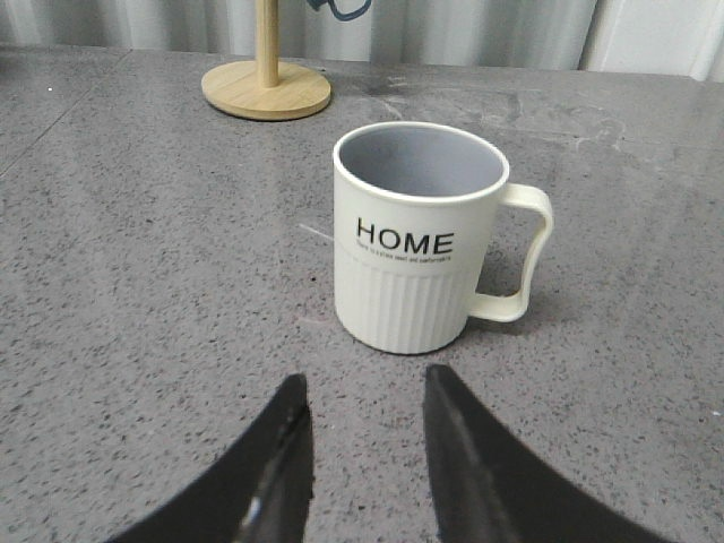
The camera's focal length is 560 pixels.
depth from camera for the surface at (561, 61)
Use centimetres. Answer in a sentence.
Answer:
The surface at (561, 61) is at a depth of 71.8cm.
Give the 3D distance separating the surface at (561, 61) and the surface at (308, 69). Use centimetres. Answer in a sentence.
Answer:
The actual distance between the surface at (561, 61) and the surface at (308, 69) is close to 33.9cm.
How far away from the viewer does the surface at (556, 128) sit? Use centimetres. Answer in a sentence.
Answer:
Along the camera's viewing axis, the surface at (556, 128) is 54.6cm out.
